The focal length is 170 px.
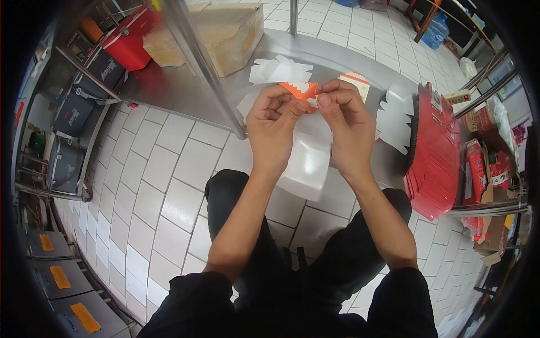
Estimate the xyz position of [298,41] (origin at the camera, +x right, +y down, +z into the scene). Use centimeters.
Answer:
(11.9, -61.2, 69.3)

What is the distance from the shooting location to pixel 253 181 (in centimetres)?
24.4

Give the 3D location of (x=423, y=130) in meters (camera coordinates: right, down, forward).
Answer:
(0.509, -0.119, 0.418)

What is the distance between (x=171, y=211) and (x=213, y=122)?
18.44 inches

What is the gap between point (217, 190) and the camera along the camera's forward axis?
1.212 feet

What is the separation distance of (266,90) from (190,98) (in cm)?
53.6

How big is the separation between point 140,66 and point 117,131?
0.491 m

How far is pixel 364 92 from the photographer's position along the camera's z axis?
48.7 centimetres

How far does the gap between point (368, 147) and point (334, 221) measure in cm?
52.7

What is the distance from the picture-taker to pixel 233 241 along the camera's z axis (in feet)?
0.879

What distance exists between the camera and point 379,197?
0.717ft

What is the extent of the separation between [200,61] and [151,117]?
2.662 feet

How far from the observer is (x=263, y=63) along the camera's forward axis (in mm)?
617

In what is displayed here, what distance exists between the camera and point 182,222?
67.5 cm

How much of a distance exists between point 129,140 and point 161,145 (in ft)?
1.025

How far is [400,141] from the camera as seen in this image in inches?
20.89

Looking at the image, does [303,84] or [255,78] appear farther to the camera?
[255,78]

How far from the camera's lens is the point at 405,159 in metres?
0.519

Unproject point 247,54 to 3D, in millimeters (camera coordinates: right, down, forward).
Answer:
(-111, -461, 607)
